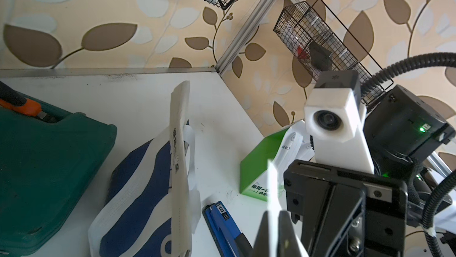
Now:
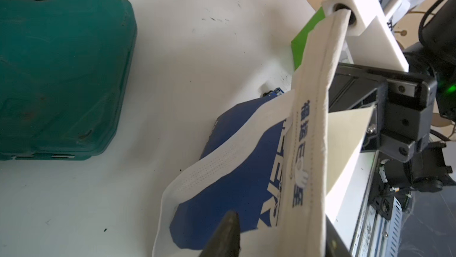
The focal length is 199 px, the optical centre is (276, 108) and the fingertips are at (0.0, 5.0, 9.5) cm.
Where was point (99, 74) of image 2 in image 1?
[70, 180]
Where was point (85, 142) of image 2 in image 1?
[30, 238]
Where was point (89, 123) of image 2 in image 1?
[43, 220]
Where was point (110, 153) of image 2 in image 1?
[39, 255]
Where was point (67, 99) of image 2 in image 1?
[35, 198]
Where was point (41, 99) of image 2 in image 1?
[14, 196]
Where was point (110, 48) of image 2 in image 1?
[87, 160]
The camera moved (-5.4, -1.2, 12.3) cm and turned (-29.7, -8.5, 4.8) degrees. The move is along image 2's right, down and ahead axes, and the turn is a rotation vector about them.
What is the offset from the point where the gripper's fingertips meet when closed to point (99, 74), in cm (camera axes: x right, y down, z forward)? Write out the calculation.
In image 1: (70, 180)
Lens distortion: small, but non-square pixels can throw off triangulation
Depth by eye ≈ 21.7 cm
Right of the camera ≈ -19.4 cm
Down from the camera ≈ -3.5 cm
From the fingertips = (right, down, depth) − fingertips = (-19.4, -3.5, 21.7) − (0.0, 5.0, 9.5) = (-19.4, -8.5, 12.2) cm
Between the fingers? no
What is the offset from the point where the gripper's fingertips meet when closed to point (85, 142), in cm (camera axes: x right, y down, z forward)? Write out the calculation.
In image 1: (30, 238)
Lens distortion: small, but non-square pixels can throw off triangulation
Depth by eye ≈ 19.5 cm
Right of the camera ≈ -18.8 cm
Down from the camera ≈ 3.1 cm
From the fingertips = (right, down, depth) − fingertips = (-18.8, 3.1, 19.5) − (0.0, 5.0, 9.5) = (-18.8, -1.9, 10.0) cm
Between the fingers? no
